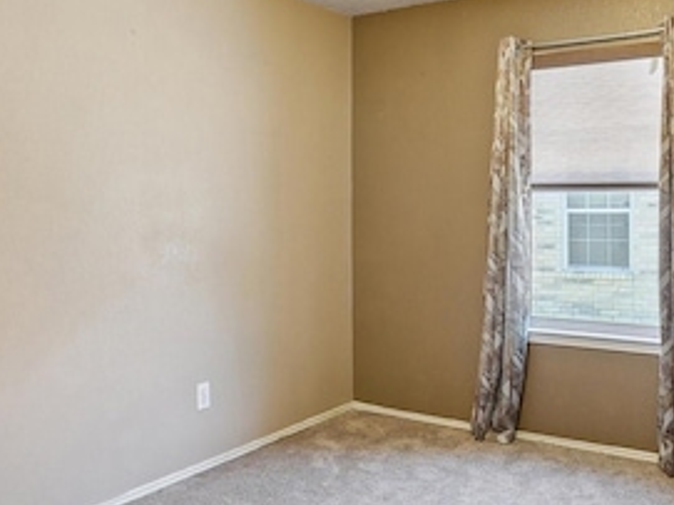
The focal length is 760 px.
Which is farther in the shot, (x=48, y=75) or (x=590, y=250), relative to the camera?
(x=590, y=250)

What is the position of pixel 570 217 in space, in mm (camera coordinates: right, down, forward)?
(1295, -202, 4151)

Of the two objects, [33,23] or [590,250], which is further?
[590,250]

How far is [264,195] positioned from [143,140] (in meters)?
0.88

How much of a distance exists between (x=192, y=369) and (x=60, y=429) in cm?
74

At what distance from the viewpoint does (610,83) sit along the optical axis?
13.0 feet

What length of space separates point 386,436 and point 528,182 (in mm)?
1605

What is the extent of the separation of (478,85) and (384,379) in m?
1.88

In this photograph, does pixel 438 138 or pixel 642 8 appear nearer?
pixel 642 8

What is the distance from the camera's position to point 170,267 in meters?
3.66

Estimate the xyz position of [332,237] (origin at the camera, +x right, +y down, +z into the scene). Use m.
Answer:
(-0.02, -0.11, 4.69)

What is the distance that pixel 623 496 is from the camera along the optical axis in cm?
341

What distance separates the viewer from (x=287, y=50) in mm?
4273

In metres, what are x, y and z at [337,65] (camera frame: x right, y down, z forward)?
(0.00, -1.17, 4.65)

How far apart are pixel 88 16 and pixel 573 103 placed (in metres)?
2.52

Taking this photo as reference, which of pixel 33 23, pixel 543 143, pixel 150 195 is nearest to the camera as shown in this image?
pixel 33 23

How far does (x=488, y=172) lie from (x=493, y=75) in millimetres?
552

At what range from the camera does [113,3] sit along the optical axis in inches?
130

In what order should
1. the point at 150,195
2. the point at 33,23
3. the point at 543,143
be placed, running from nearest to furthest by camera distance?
the point at 33,23
the point at 150,195
the point at 543,143

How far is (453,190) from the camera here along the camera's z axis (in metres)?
4.41

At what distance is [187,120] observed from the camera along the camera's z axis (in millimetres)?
3703

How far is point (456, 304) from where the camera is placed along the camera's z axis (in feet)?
14.6

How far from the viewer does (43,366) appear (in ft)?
10.3
